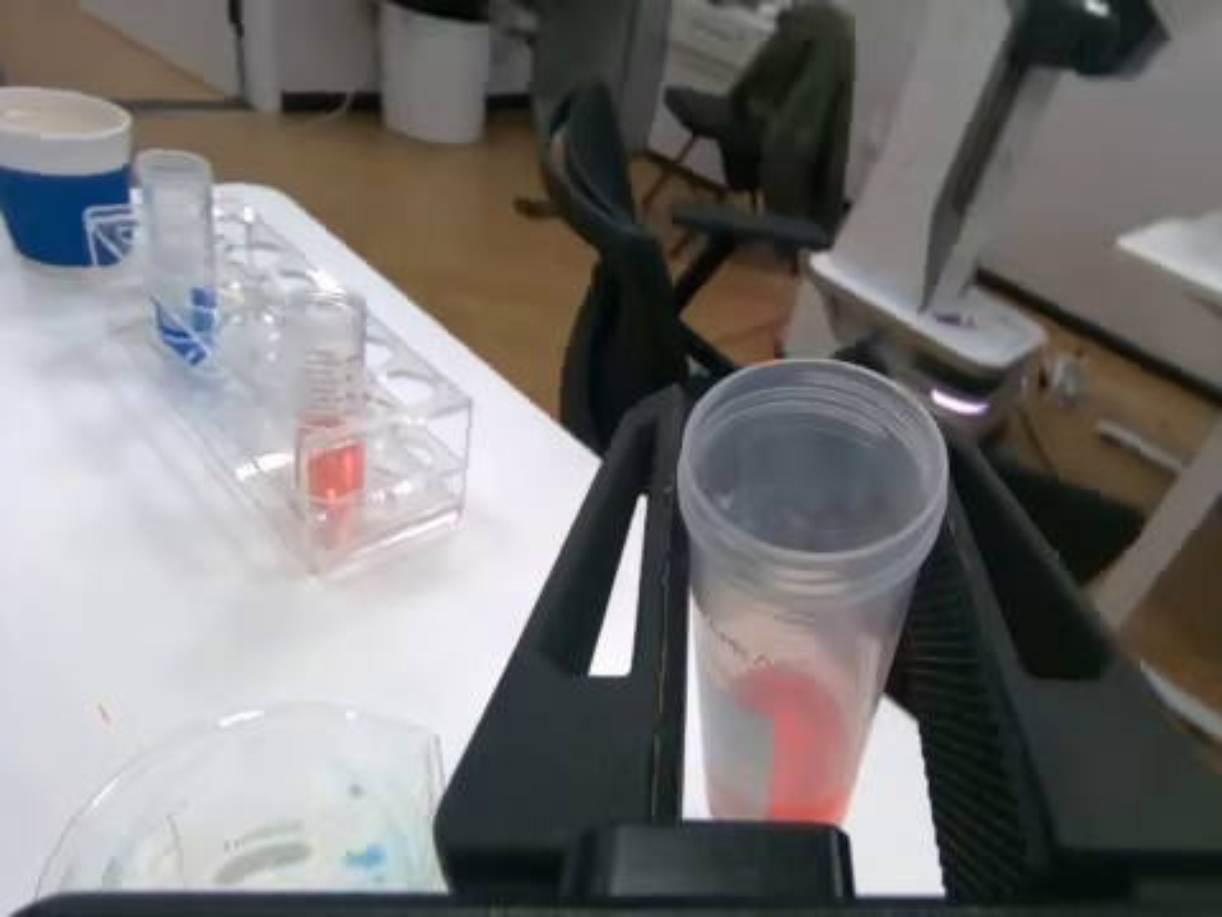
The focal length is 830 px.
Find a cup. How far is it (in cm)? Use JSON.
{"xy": [52, 136], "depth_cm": 45.6}
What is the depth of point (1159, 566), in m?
1.430
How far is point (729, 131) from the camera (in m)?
2.513
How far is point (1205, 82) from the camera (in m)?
2.519
